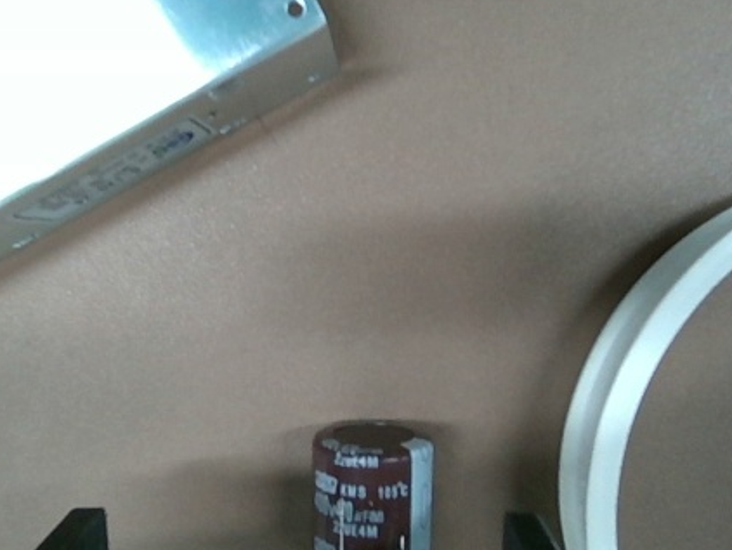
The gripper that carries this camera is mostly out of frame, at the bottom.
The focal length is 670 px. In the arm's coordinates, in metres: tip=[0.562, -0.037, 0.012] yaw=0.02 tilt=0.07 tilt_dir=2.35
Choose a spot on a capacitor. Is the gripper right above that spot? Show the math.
Capacitor: pixel (373, 528)
Spot straight below the gripper: (305, 547)
Gap right in the picture ≈ 0.017 m
Gap up in the picture ≈ 0.009 m
Picture right, in the arm's axes = (cos(yaw), sin(yaw)) = (cos(0.02), sin(0.02)) = (1.000, 0.020)
Picture up, in the arm's axes = (-sin(yaw), cos(yaw)) = (-0.020, 1.000)
Move = gap right · picture right + gap up · picture up = 0.017 · (1.000, 0.020) + 0.009 · (-0.020, 1.000) = (0.017, 0.009) m
Goal = tip + move = (0.562, -0.037) + (0.017, 0.009) = (0.579, -0.028) m
Distance to move = √(0.017² + 0.009²) = 0.019 m
Lined up (within 0.02 m)? 0.019 < 0.02, so yes
